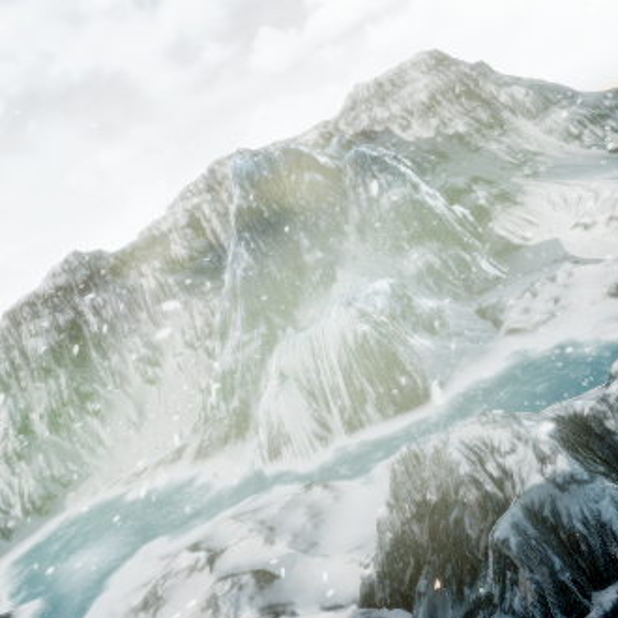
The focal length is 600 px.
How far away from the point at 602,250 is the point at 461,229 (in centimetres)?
306

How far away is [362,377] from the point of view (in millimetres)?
9125

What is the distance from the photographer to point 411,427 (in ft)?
28.3

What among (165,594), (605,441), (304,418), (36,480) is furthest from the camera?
(36,480)

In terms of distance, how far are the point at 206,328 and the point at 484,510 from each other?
11.5 metres

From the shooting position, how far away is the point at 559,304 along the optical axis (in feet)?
31.1

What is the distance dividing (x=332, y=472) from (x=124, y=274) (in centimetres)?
1058

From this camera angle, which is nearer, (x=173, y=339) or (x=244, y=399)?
(x=244, y=399)

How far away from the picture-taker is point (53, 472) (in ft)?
43.9

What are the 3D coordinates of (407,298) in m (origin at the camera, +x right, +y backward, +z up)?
(1.68, -10.95, 0.24)

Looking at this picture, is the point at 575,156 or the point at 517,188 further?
the point at 575,156

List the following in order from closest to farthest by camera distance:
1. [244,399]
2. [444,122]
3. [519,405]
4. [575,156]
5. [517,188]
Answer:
[519,405]
[244,399]
[517,188]
[575,156]
[444,122]

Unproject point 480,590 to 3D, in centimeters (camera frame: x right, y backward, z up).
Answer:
(106, -423, -177)

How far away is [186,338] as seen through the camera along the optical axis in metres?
15.3

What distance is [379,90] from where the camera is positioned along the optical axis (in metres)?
18.4

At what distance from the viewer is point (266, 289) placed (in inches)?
531

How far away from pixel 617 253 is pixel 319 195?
6.93m

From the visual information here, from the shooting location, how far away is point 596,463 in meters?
4.31

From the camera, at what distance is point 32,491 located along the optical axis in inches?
503

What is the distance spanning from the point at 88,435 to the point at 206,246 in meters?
6.49

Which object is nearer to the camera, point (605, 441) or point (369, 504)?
point (605, 441)

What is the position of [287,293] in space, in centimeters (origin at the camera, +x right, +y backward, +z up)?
(-54, -1345, 40)

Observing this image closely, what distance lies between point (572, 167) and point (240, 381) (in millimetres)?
9337
